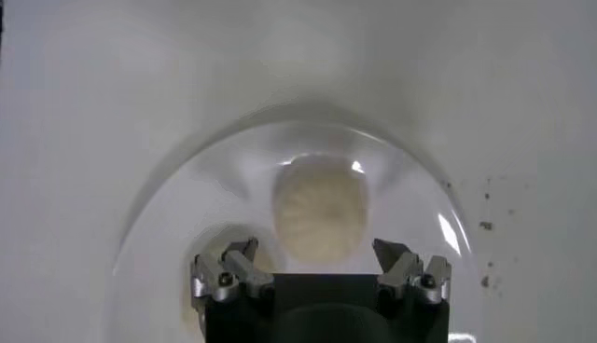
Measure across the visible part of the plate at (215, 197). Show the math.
Physical size ≈ 29.4 cm
Edges: (129, 232), (465, 231)
Size in the image = √((465 − 129)² + (232 − 231)²) = 336 px
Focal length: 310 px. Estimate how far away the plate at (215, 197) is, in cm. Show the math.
Depth = focal length × physical size ÷ size in the image = 310 × 29.4 ÷ 336 = 27.1 cm
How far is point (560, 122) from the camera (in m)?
0.322
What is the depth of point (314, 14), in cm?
28.8
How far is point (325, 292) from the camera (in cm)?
14.8
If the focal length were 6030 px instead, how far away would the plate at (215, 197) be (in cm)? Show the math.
Depth = focal length × physical size ÷ size in the image = 6030 × 29.4 ÷ 336 = 527.6 cm
